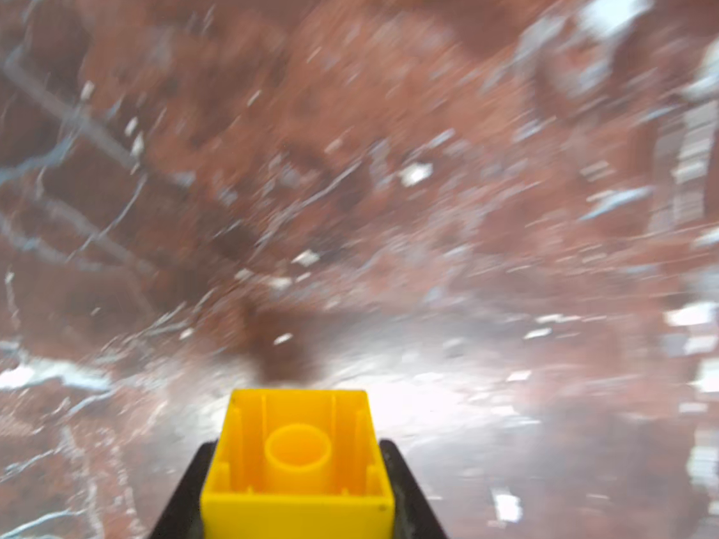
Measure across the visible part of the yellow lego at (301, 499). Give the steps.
Physical span ≈ 3.2 cm
Opposite edges: (200, 499), (394, 499)
Apparent span = 394 - 200 = 194 px
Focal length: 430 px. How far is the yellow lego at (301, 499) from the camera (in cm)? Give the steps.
Depth = focal length × physical span / apparent span = 430 × 3.2 / 194 = 7.1 cm
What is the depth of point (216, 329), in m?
0.137
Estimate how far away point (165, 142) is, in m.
0.129
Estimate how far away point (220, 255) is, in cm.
13.4
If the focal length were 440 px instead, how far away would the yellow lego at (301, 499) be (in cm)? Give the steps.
Depth = focal length × physical span / apparent span = 440 × 3.2 / 194 = 7.3 cm
